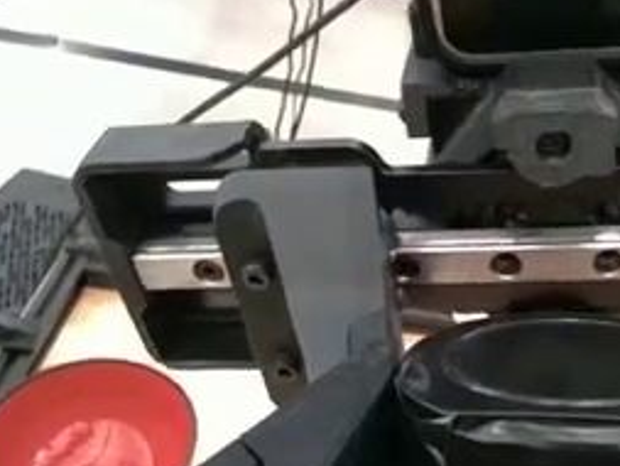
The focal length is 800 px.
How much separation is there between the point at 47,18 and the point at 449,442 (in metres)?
2.80

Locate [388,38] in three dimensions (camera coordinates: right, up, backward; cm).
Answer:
(27.4, 67.4, -275.0)

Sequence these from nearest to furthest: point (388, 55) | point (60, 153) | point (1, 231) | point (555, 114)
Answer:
point (555, 114)
point (1, 231)
point (60, 153)
point (388, 55)

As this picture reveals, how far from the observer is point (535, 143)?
0.452 ft

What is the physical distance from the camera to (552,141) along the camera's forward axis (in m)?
0.14

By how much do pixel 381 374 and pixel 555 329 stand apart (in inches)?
0.87

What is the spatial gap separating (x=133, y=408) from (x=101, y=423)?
0.063 feet

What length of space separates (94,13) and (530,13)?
108.65 inches

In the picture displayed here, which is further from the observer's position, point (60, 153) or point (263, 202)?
point (60, 153)

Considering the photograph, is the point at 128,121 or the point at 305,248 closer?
the point at 305,248

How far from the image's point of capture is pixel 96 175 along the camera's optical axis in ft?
0.52

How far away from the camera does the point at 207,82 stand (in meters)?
2.47

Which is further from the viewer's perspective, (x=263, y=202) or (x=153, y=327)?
(x=153, y=327)

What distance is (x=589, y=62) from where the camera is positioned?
140mm

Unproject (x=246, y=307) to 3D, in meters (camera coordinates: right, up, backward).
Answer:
(-0.011, -0.014, -0.152)

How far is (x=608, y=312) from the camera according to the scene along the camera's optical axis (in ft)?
0.47

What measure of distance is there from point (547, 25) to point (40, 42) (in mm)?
2616

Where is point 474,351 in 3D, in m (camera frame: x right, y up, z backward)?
(0.019, -0.014, -0.091)

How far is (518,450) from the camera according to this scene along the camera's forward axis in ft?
0.23

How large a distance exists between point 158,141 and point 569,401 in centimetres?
10.6

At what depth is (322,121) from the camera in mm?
2333

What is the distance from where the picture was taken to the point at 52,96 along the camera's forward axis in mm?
2347

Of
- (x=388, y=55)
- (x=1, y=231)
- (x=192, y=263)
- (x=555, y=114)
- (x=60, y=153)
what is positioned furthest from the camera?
(x=388, y=55)
